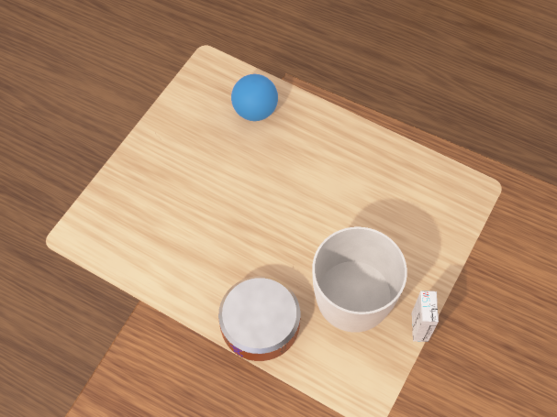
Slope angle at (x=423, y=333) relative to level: 90 deg
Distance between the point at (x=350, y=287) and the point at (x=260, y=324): 11 cm
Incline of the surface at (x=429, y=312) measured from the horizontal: 0 deg
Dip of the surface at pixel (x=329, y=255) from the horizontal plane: 84 deg
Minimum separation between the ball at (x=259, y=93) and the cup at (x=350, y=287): 20 cm
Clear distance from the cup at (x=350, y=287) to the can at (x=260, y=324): 2 cm
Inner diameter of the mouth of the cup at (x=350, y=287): 9 cm
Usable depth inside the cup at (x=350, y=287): 7 cm
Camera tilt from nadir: 28 deg
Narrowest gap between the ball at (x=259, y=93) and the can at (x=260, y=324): 21 cm
